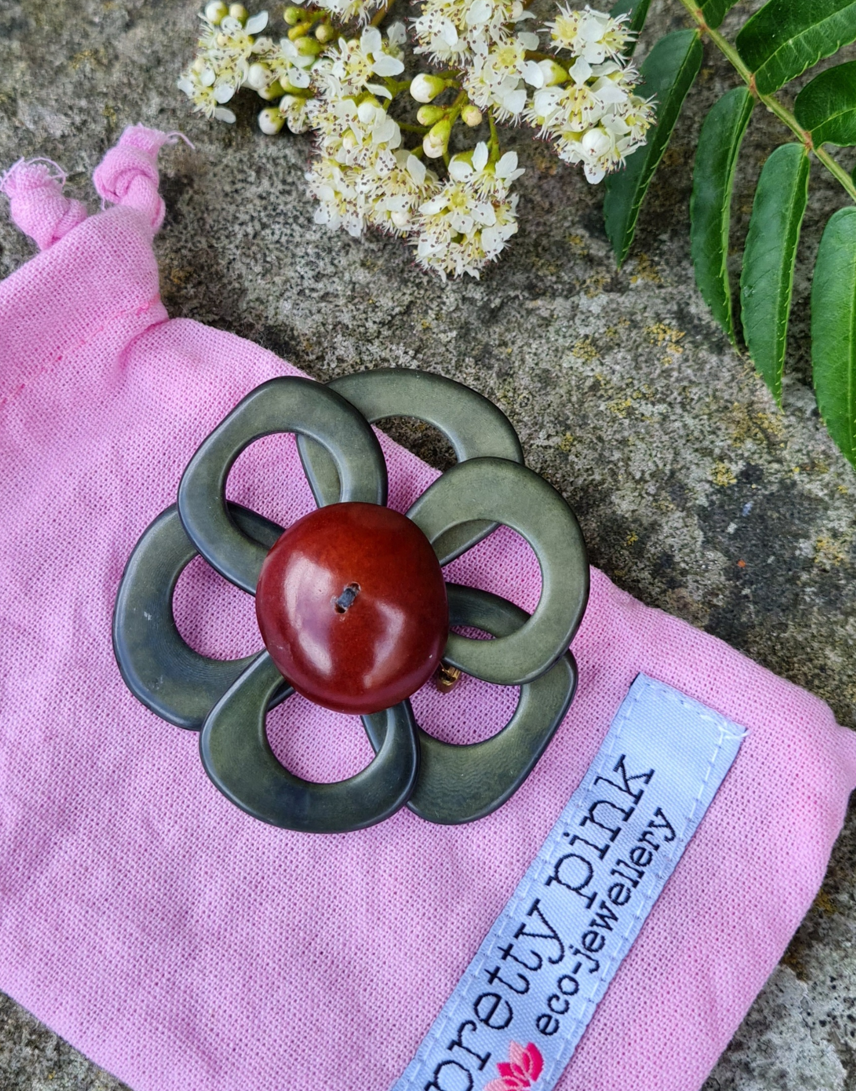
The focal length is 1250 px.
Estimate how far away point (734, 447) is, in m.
0.22
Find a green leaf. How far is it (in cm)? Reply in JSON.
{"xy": [773, 260], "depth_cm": 19.3}
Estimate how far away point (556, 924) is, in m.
0.19
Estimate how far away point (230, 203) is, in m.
0.23
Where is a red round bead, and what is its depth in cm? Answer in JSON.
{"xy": [353, 607], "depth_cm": 15.7}
